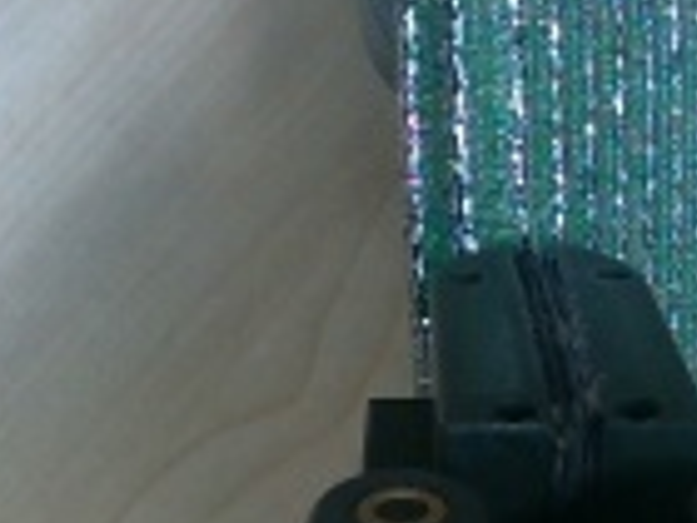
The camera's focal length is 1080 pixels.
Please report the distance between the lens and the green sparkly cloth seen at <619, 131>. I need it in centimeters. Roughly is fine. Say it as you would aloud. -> fifteen centimetres
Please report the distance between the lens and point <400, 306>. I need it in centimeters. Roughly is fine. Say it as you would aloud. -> twenty-three centimetres
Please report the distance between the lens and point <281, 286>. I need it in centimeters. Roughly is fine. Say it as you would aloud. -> twenty-three centimetres
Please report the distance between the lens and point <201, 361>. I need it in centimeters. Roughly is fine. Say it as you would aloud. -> twenty-three centimetres
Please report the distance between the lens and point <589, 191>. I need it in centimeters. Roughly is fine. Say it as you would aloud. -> fourteen centimetres
